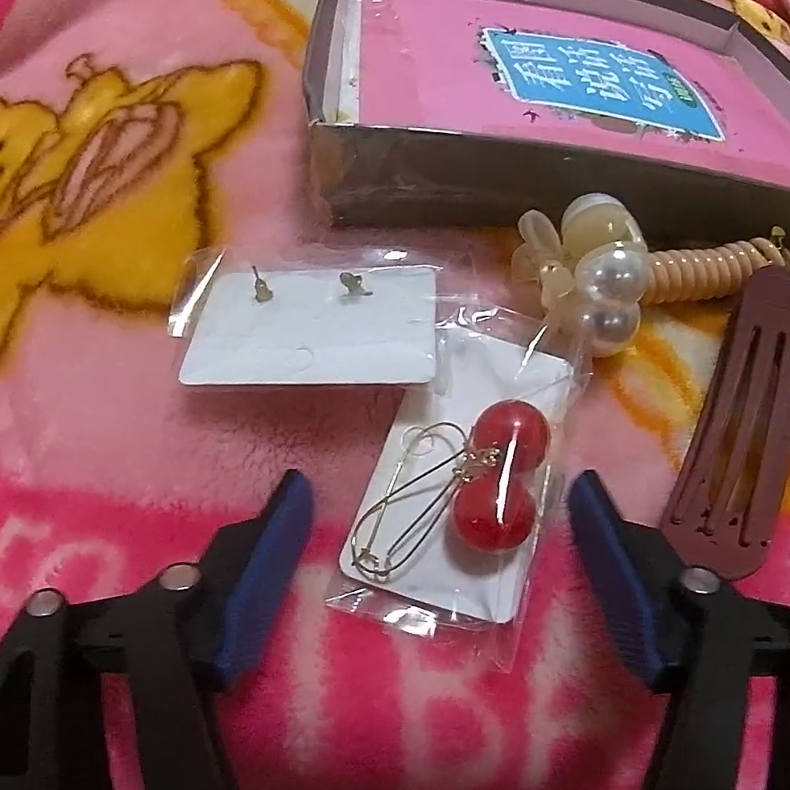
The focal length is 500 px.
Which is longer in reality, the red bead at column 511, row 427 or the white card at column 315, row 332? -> white card
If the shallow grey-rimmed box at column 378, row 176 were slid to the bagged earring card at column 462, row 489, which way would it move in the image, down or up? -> down
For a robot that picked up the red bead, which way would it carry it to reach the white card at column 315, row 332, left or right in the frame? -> left
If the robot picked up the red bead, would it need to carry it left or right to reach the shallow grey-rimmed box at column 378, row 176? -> left
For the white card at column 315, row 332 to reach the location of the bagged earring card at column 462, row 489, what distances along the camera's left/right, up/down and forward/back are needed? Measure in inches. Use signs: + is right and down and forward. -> +1.4, +1.3, -0.8
